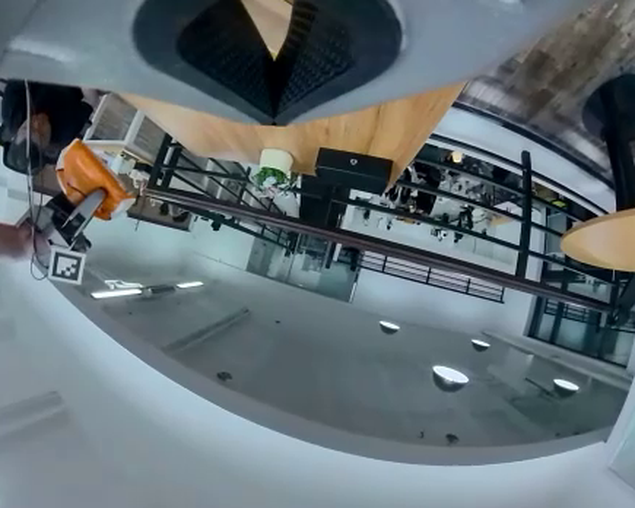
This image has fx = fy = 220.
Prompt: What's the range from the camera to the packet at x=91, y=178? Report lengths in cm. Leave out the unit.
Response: 25

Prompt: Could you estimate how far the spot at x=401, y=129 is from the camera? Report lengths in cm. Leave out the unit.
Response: 51

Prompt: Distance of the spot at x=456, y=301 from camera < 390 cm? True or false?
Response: False.

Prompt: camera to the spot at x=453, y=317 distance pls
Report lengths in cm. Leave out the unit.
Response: 645

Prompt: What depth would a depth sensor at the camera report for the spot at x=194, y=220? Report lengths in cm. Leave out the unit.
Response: 598

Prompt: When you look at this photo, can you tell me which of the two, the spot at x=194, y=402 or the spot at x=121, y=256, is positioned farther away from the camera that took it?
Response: spot at x=121, y=256

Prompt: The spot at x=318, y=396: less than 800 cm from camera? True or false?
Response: True.

